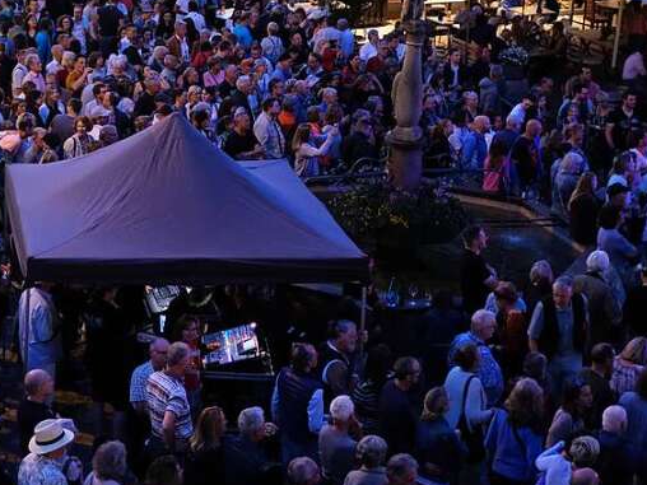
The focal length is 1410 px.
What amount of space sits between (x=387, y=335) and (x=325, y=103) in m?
4.80

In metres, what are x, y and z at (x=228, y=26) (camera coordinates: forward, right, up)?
(21.10, -1.42, 3.25)

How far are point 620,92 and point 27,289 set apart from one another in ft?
42.1

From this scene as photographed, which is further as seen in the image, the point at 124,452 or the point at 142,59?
the point at 142,59

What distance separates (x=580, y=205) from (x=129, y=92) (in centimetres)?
566

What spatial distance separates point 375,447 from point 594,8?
746 inches

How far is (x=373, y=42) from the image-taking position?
19.1 metres

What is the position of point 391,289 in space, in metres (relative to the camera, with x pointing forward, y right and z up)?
(12.37, 0.59, -0.41)

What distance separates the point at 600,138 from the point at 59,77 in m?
6.42

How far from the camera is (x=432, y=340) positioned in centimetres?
1022

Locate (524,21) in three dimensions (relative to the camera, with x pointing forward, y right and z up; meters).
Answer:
(23.15, 3.23, 3.58)

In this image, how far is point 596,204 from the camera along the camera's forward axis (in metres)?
13.2

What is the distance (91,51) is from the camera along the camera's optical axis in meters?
19.7

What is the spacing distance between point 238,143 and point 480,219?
2.64 meters

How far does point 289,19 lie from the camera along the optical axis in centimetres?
2077

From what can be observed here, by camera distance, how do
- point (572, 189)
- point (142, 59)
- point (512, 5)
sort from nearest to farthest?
1. point (572, 189)
2. point (142, 59)
3. point (512, 5)

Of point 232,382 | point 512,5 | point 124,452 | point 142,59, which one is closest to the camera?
point 124,452

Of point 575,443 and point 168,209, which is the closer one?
point 575,443

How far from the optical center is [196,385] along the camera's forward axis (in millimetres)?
9161

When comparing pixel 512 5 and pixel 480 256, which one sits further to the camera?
pixel 512 5

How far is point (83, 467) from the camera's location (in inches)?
390

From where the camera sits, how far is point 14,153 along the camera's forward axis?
13763 millimetres

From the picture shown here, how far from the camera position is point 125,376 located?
10.1 metres
